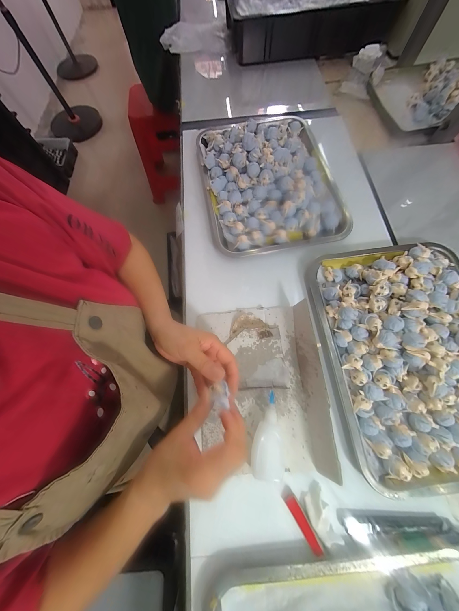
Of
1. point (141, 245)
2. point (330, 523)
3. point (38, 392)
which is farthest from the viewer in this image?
point (141, 245)

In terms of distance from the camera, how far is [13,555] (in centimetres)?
16.1

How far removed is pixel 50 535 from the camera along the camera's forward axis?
0.190 m

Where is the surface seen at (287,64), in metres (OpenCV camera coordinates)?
(0.200, -0.833, 0.702)

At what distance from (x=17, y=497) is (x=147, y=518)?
0.400ft

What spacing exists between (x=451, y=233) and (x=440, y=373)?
0.305 m

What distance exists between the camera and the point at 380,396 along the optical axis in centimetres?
28.8

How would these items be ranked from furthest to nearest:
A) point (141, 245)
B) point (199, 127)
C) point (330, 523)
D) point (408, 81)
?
point (408, 81) > point (199, 127) > point (141, 245) > point (330, 523)

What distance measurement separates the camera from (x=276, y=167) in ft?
1.313

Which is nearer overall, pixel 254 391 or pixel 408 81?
pixel 254 391

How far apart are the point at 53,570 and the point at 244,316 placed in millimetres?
357

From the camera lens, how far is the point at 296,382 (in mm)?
314

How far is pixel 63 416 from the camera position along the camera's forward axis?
7.61 inches

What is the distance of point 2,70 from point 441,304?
2.893 m

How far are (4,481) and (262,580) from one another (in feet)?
0.954

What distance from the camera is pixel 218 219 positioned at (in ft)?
1.327

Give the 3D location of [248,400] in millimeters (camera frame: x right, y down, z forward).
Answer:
(30, 144, 309)

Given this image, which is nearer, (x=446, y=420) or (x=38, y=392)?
(x=38, y=392)

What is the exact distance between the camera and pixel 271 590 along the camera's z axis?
245 mm

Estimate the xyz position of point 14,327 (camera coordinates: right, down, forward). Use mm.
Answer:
(-170, 17, 161)

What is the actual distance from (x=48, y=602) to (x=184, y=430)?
208 mm

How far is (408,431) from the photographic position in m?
0.274

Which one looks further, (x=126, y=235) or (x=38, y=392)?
(x=126, y=235)
